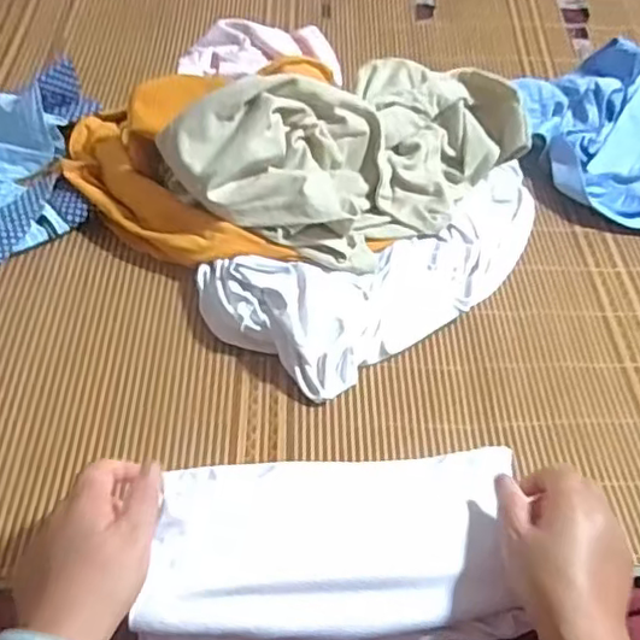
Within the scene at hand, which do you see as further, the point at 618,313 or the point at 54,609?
the point at 618,313

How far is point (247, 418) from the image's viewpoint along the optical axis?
602 mm

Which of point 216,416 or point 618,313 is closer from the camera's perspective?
point 216,416

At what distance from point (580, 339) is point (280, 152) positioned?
1.111 feet

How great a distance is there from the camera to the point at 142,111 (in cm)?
73.9

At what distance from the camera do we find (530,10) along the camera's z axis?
115.2cm

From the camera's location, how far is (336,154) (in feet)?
2.510

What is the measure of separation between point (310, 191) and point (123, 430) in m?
0.279

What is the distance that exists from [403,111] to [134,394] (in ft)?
1.383

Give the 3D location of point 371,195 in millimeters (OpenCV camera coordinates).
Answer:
(56, -124, 790)

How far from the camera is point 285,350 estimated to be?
625mm

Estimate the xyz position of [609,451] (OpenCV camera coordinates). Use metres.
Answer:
(0.249, 0.113, 0.593)

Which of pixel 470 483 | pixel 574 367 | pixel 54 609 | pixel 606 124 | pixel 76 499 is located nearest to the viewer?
pixel 54 609

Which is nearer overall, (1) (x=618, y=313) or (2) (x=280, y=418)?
(2) (x=280, y=418)

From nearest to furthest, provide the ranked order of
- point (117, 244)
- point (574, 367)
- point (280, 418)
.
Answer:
point (280, 418) < point (574, 367) < point (117, 244)

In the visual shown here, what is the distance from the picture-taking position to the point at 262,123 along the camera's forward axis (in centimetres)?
69.2

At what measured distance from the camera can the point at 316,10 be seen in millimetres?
1149

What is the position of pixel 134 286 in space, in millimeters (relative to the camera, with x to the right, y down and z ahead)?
(-178, -27, 723)

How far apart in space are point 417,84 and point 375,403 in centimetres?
38.8

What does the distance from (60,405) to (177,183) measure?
244 mm

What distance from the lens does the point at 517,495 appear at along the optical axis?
1.561 feet

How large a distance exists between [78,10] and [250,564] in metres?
0.914

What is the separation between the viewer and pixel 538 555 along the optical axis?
0.418 metres
